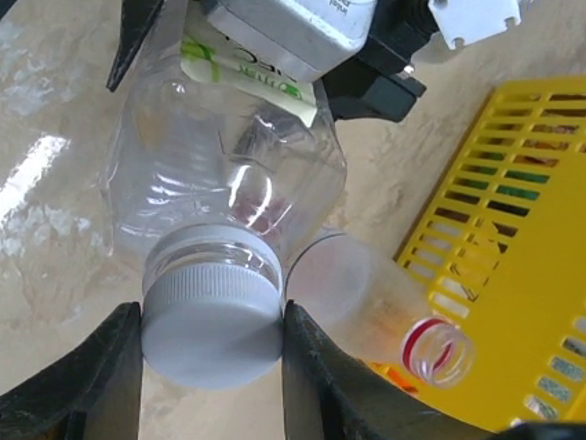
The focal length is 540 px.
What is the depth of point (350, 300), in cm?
29.0
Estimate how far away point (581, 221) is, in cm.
38.6
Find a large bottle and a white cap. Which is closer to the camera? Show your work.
Large bottle: pixel (224, 177), depth ≈ 17.1 cm
White cap: pixel (211, 312), depth ≈ 13.3 cm
Depths: 13.3 < 17.1
Answer: white cap
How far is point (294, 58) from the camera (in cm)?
14.9
